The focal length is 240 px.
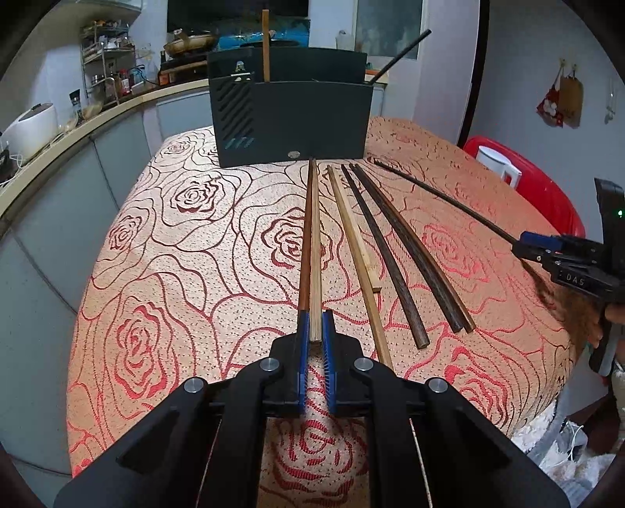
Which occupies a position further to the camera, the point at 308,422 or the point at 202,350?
the point at 202,350

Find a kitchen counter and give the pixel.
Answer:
(82, 132)

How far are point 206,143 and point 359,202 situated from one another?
0.323 m

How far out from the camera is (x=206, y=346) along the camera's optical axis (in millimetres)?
132

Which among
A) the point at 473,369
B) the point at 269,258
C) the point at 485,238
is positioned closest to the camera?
the point at 473,369

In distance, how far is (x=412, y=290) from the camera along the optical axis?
0.552ft

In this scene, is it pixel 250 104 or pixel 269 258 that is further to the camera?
pixel 250 104

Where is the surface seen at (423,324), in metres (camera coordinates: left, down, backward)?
(-0.073, 0.042, -0.142)

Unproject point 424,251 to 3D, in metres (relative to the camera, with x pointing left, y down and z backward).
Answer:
(-0.097, -0.007, -0.192)

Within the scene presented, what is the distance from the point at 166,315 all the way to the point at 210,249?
2.69 inches

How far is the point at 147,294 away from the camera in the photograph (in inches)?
6.05

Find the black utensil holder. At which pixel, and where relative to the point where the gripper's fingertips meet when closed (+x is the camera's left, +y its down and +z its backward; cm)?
(291, 117), offset (2.5, -21.3, -13.6)

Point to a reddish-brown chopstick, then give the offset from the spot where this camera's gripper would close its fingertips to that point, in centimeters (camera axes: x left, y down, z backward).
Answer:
(307, 244), offset (0.3, -4.7, -6.4)

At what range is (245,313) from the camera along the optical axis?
0.150 meters

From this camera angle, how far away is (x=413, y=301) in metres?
0.161

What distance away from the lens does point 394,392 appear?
0.191 ft

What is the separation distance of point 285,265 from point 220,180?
0.166m

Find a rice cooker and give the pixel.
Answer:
[31,129]

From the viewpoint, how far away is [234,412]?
51 millimetres

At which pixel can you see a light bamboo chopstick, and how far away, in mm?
[354,238], 199 mm

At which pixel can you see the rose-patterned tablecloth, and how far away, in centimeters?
(176, 242), 19.5 centimeters

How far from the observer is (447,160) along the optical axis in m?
0.374

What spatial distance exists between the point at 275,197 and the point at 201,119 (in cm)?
99.1
